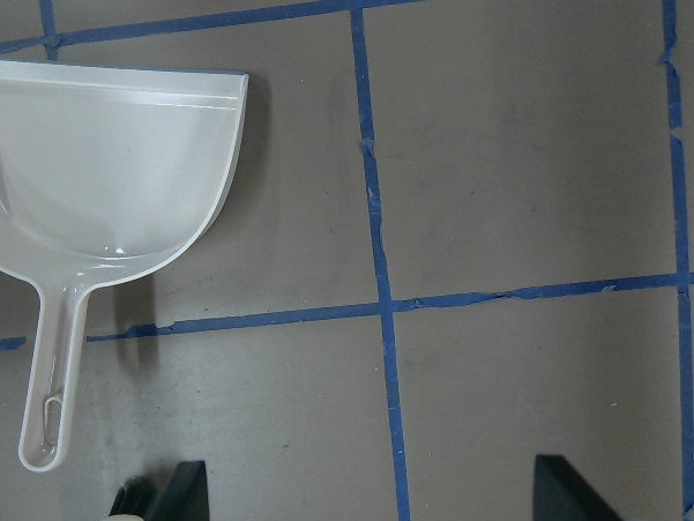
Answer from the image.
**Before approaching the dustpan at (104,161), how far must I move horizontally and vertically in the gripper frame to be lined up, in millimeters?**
In the tool frame, pointing the fingers straight at the dustpan at (104,161) calls for a shift of 191 mm left and 120 mm up.

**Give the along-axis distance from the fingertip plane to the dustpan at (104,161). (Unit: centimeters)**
Approx. 28 cm.

